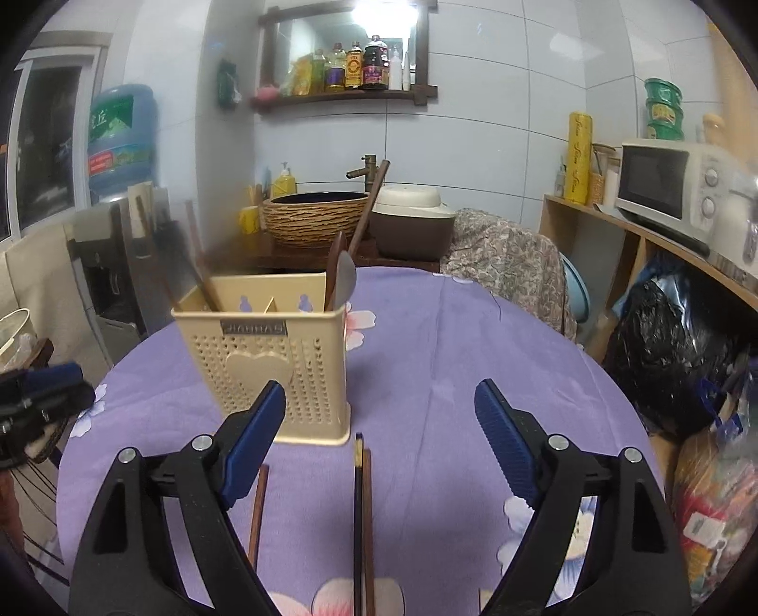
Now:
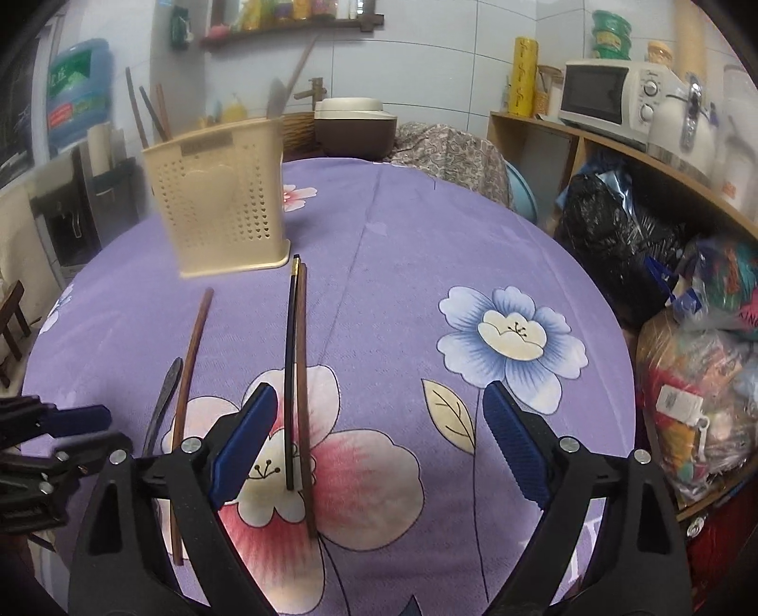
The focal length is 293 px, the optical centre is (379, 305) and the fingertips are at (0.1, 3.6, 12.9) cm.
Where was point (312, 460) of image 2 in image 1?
out of view
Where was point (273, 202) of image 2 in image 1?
[336, 389]
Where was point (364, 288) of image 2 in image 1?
[431, 485]
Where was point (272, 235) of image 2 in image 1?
[333, 417]
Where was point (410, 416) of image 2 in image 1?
out of view
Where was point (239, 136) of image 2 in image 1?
[295, 327]
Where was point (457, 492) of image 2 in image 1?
out of view
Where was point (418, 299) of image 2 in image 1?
[484, 499]
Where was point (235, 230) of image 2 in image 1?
[292, 411]
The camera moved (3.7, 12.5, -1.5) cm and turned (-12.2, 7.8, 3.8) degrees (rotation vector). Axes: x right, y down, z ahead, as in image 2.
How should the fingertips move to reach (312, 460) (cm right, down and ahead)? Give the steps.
In image 1: out of view, so can't triangulate
Estimated depth ≈ 14.8 cm
Right of the camera ≈ -3.9 cm
Down from the camera ≈ 8.9 cm
Offset = (right, down, depth) − fingertips = (-3.9, 8.9, 14.8) − (0.1, 3.6, 12.9) = (-4.0, 5.3, 1.9) cm
Between the fingers? no
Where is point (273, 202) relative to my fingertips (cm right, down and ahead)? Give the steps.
In image 1: (336, 389)
Lens distortion: too large to triangulate
Estimated depth ≈ 25.5 cm
Right of the camera ≈ -10.2 cm
Down from the camera ≈ -10.0 cm
Offset = (right, down, depth) − fingertips = (-10.2, -10.0, 25.5) − (0.1, 3.6, 12.9) = (-10.3, -13.6, 12.6) cm
Between the fingers? no
